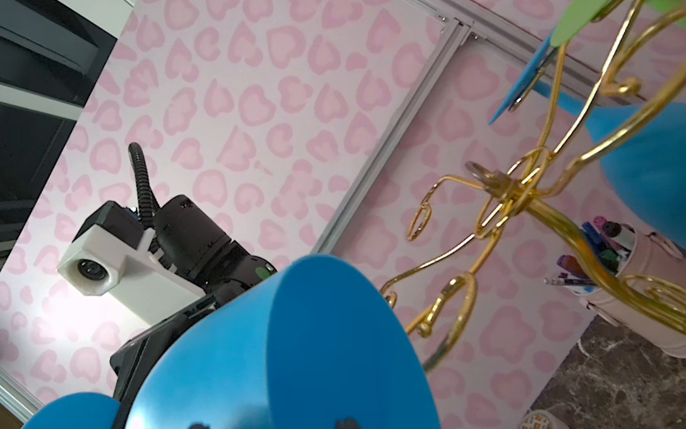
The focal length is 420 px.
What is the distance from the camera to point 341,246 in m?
0.78

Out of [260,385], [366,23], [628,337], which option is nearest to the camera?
[260,385]

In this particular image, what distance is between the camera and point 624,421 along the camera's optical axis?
1.829 ft

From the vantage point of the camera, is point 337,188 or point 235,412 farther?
point 337,188

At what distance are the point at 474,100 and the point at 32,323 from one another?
95.8 cm

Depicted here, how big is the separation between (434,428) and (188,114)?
75.5cm

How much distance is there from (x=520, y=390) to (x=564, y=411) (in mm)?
138

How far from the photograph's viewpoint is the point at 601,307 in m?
0.55

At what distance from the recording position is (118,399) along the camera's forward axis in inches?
9.32

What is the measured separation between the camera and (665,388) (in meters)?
0.54

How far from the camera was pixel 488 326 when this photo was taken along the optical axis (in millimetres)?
786

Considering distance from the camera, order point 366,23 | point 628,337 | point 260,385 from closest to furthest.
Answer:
point 260,385 < point 628,337 < point 366,23

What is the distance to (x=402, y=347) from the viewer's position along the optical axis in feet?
0.47

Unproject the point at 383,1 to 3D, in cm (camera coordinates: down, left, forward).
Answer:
(-34.5, -6.3, 75.5)

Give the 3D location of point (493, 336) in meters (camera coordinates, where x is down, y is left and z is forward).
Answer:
(0.193, -0.245, 0.786)

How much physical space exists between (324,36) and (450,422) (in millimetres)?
672

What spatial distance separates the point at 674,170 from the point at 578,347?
0.48 meters

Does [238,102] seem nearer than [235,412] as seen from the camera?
No

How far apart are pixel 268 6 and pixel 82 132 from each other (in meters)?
0.44

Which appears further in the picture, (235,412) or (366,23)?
(366,23)

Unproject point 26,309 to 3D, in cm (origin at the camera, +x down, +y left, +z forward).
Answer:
(19.1, 67.3, 79.9)

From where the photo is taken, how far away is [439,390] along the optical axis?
79.3 centimetres

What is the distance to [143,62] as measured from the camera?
773 millimetres
